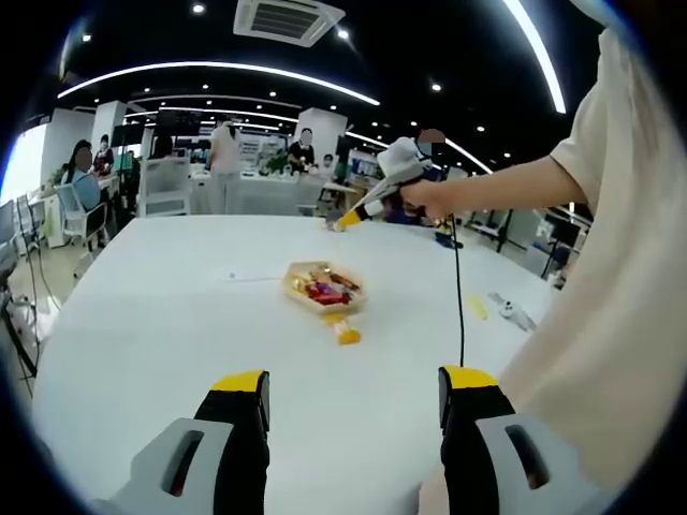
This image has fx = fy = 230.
the point at column 194, row 310 vs the point at column 190, row 145 nearer - The point at column 194, row 310.
point-to-point distance the point at column 194, row 310–the point at column 190, row 145 - 696.6 centimeters.
the point at column 251, row 112 ↔ the point at column 453, row 184 distance - 655.5 centimeters.
depth of the point at column 379, row 266 - 78.2 centimeters.
depth of the point at column 453, row 184 - 32.8 centimeters.
depth of the point at column 394, row 368 - 36.8 centimeters.
the point at column 379, row 266 to the point at column 394, row 368 straight line - 45.1 centimeters.
